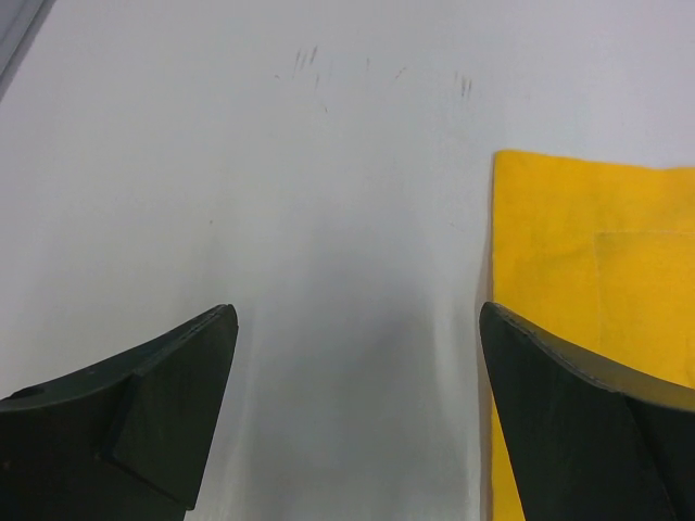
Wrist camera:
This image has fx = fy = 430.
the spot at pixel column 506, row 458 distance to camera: 6.3 inches
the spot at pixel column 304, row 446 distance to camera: 6.5 inches
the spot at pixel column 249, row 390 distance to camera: 6.8 inches
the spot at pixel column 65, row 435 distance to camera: 2.5 inches
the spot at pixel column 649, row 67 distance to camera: 9.4 inches
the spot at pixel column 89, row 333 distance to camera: 7.2 inches
